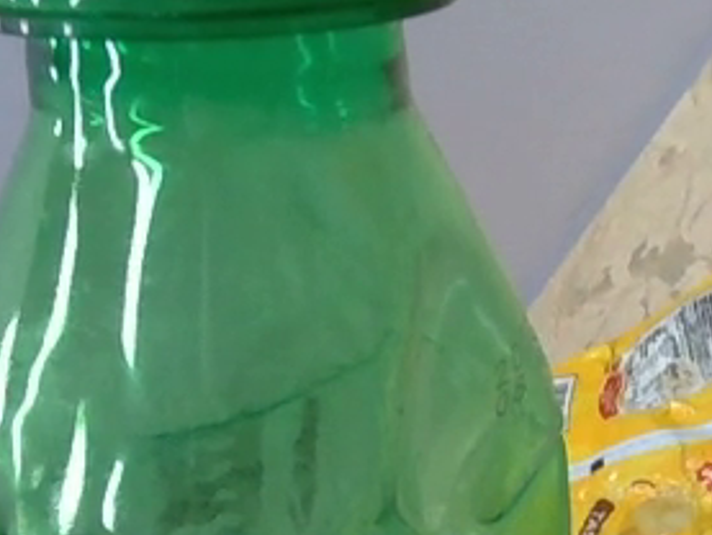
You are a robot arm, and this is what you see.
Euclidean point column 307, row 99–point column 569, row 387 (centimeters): 48.6
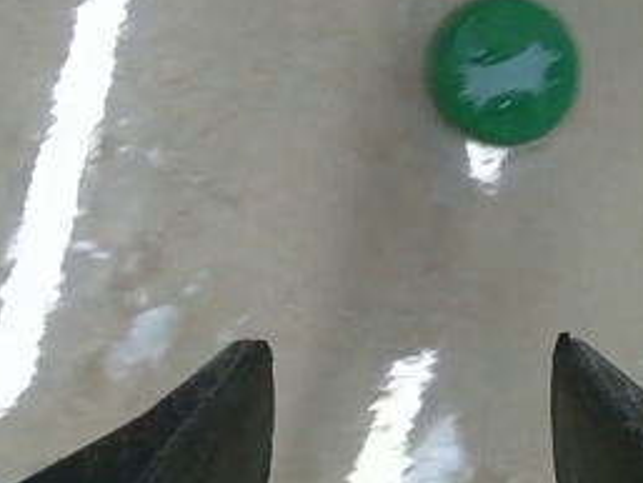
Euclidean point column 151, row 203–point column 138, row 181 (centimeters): 0.5
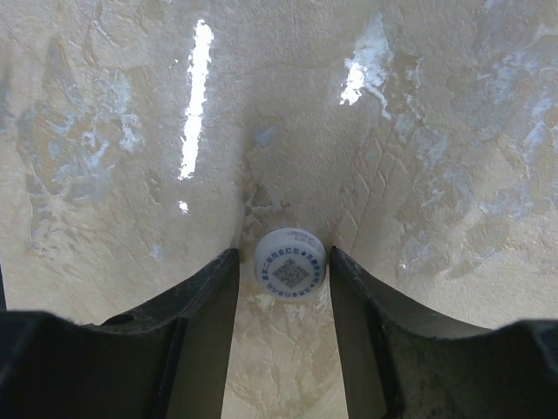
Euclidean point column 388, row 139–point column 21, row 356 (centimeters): 12.6
